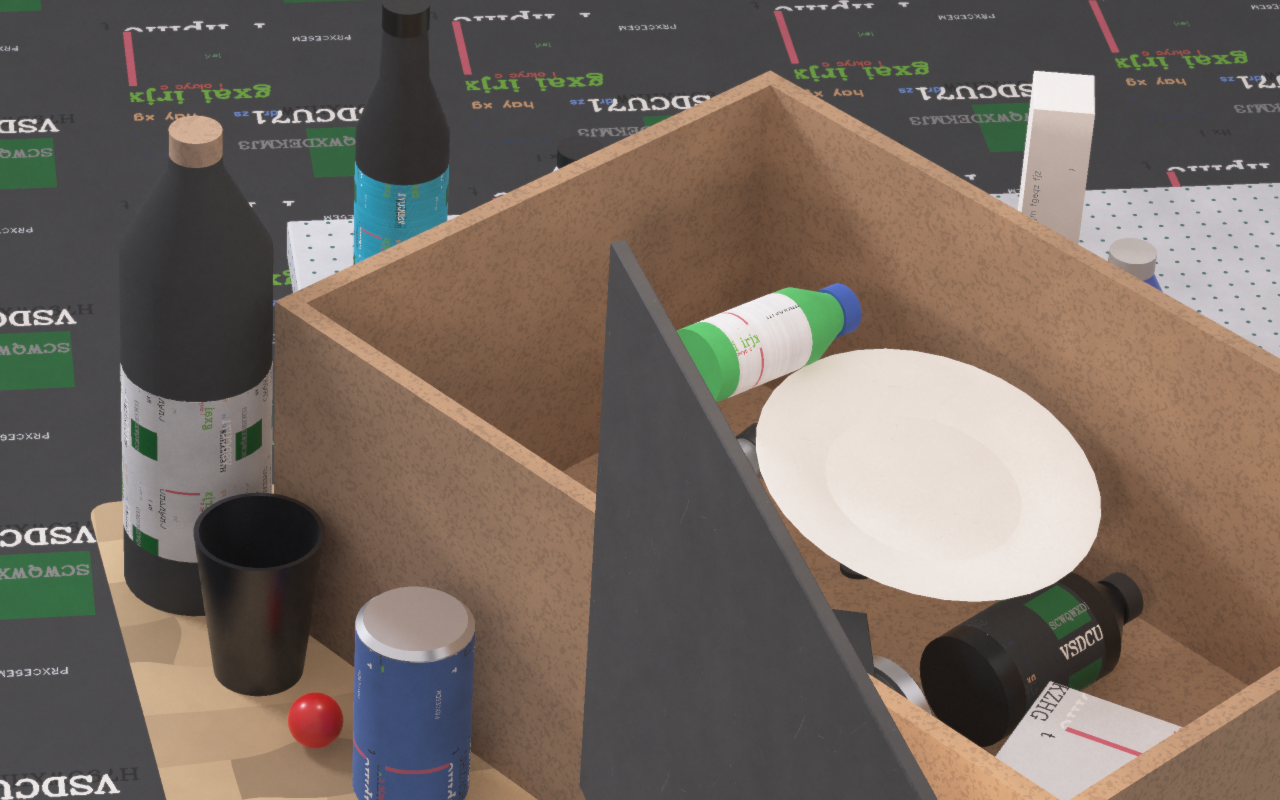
<question>Let me know the depth of the can at (413, 696). In m, please. Digits only.</question>
<answer>2.51</answer>
<question>distance the bottle at (400, 139) and point (907, 421)
In m, please. Digits only.</question>
<answer>0.40</answer>
<question>Tell me the distance from the viewpoint to the bottle at (400, 139). In m, please. Digits only.</question>
<answer>2.88</answer>
<question>Give the depth of point (426, 306) relative to the camera. In m, please. Digits only.</question>
<answer>2.68</answer>
<question>How far is point (454, 655) from where the picture was taken? In m, please. Digits only.</question>
<answer>2.51</answer>
<question>Can you measure point (593, 696) to point (454, 655)? In m, please. Digits only.</question>
<answer>0.14</answer>
